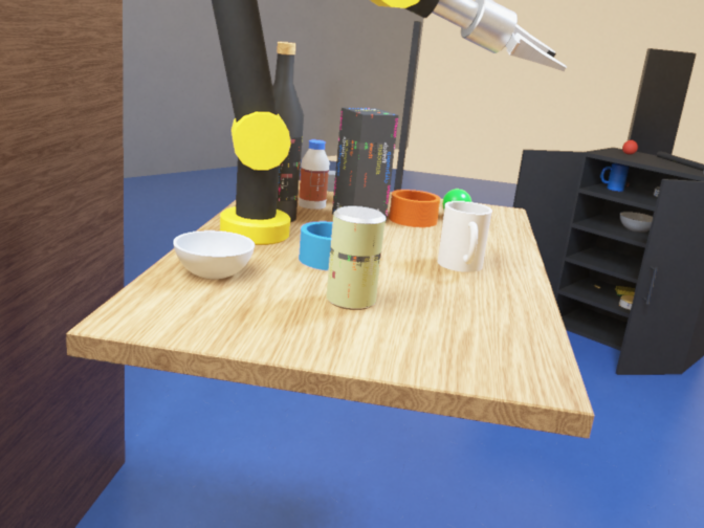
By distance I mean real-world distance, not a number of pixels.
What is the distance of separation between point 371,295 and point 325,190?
0.492 m

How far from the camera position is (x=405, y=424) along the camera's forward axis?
223.5cm

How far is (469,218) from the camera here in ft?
3.595

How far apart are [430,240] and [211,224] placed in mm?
376

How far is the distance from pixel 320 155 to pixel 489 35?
393mm

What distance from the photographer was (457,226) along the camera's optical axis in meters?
1.105

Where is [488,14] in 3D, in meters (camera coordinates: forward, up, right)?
(1.107, 0.379, 0.208)

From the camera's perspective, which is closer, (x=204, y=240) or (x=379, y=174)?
(x=204, y=240)

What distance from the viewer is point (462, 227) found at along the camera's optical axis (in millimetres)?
1102

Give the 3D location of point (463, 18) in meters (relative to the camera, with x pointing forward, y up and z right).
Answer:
(1.115, 0.376, 0.171)

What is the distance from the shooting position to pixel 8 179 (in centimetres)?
122.6

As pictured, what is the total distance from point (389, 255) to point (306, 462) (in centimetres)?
102.0

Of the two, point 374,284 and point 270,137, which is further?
point 270,137

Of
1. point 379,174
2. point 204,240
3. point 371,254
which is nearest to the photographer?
point 371,254

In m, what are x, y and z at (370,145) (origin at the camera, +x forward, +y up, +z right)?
(1.269, 0.207, 0.032)

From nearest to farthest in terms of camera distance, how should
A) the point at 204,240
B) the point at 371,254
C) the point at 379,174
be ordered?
the point at 371,254
the point at 204,240
the point at 379,174

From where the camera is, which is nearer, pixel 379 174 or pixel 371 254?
pixel 371 254

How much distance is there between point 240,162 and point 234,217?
87mm

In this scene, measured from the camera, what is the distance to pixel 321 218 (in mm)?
1330

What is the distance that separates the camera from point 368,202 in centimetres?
130.7

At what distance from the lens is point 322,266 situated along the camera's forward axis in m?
1.067

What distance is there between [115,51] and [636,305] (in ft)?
6.404

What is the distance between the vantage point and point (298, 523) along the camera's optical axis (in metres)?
1.761
